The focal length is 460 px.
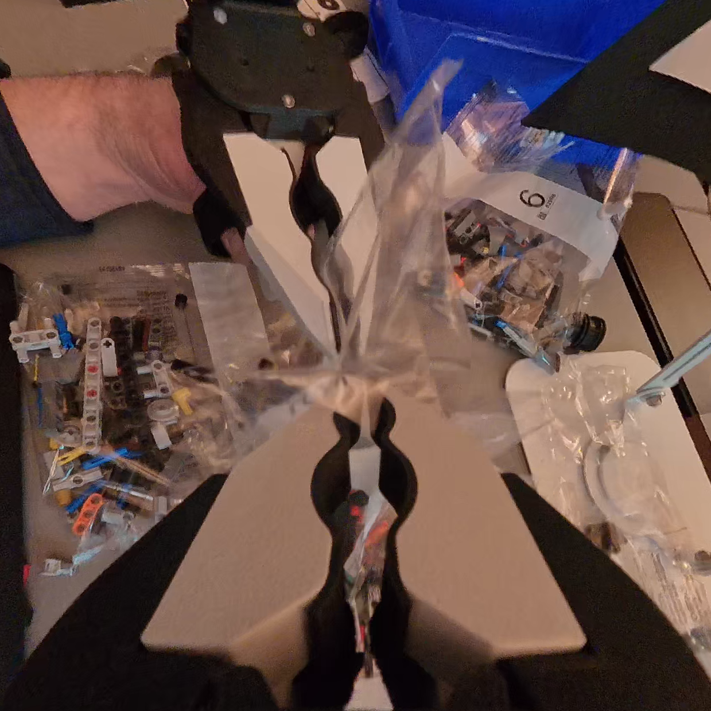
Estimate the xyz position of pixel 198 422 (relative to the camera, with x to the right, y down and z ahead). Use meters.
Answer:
(-0.099, 0.046, 0.292)

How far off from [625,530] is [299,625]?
0.34 metres

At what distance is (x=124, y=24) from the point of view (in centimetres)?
44.5

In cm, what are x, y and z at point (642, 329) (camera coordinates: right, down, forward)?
(27.2, -1.9, 43.9)

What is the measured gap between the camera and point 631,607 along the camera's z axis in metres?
0.06

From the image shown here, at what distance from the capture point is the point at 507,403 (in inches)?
14.31

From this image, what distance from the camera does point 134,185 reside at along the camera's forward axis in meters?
0.29

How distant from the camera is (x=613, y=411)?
0.37 m

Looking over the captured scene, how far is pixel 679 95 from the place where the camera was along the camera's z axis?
0.32 m

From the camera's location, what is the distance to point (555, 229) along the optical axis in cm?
37.7

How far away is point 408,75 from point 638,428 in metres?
0.35

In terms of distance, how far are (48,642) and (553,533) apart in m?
0.08

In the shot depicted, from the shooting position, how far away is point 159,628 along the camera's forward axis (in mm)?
60

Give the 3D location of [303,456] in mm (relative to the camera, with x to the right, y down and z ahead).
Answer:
(-11, 23, 97)

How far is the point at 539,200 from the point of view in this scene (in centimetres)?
38.6
